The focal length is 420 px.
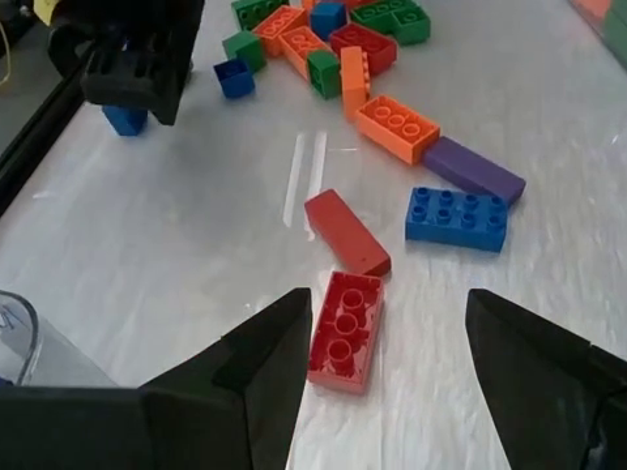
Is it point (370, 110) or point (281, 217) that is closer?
point (281, 217)

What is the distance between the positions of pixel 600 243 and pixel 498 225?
7.3 centimetres

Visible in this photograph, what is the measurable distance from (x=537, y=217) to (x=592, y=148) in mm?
86

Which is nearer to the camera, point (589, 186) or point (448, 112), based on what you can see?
point (589, 186)

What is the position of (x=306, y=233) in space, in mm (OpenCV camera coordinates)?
(-5, -1, 309)

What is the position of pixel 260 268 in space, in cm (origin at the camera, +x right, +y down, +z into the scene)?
(-3.6, 2.3, 29.7)

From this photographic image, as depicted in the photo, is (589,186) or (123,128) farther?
(123,128)

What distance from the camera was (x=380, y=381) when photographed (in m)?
0.23

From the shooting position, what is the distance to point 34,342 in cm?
16.0

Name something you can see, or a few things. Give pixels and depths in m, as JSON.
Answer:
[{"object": "red block", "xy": [346, 330], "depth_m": 0.244}]

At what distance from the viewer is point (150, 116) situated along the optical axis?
0.43 meters

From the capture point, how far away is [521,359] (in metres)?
0.07

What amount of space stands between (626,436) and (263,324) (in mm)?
61

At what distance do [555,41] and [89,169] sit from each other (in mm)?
460

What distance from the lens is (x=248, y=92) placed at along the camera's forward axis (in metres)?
0.42

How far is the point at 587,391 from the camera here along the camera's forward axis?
5.7cm

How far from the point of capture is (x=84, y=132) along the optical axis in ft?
1.41

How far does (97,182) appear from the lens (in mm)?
382
